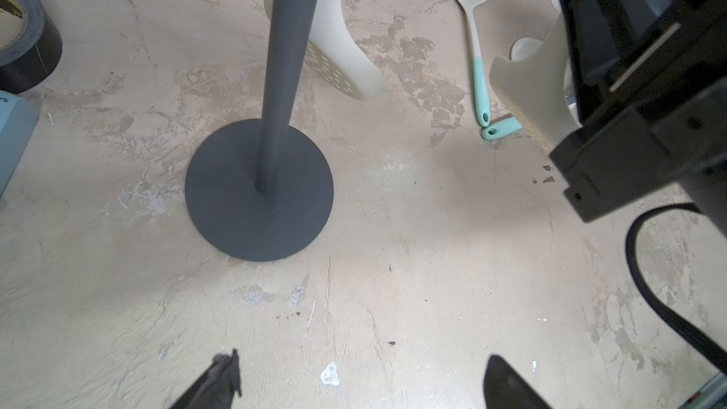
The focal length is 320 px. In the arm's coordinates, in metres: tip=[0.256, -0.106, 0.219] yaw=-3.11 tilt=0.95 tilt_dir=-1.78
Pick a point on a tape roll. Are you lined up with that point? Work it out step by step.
Tape roll: pixel (39, 50)
Going straight down, the gripper lands at: (283, 356)
Offset right in the image ≈ -0.224 m
Offset up in the image ≈ 0.215 m
Image right, in the arm's axes = (cos(yaw), sin(yaw)) = (cos(-3.11), sin(-3.11)) = (-1.000, -0.032)
Image up, in the arm's axes = (-sin(yaw), cos(yaw)) = (0.032, -1.000)
Move = offset right * image right + offset up * image up = -0.224 * (-1.000, -0.032) + 0.215 * (0.032, -1.000) = (0.231, -0.208) m
Target = tip + move = (0.256, -0.106) + (0.231, -0.208) = (0.487, -0.314) m
Distance to move = sqrt(0.231^2 + (-0.208)^2) = 0.311 m
Lined up (within 0.02 m)? 0.311 >= 0.02, so no
